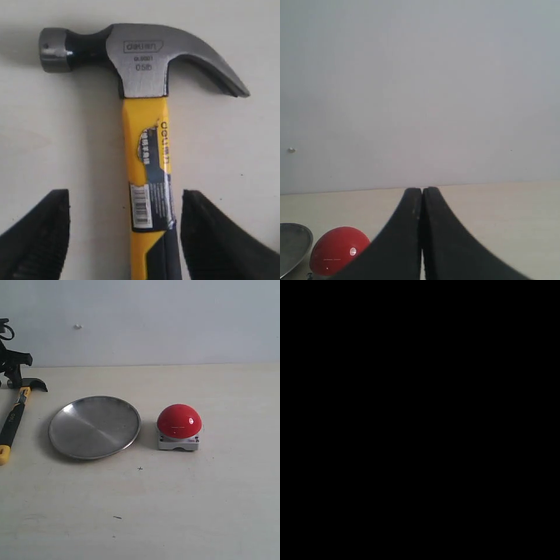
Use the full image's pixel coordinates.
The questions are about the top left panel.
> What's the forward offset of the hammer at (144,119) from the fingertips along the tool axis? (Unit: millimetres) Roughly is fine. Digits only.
48
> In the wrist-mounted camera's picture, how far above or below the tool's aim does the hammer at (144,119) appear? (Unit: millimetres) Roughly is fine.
22 up
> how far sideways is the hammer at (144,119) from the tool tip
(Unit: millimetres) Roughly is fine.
8 right
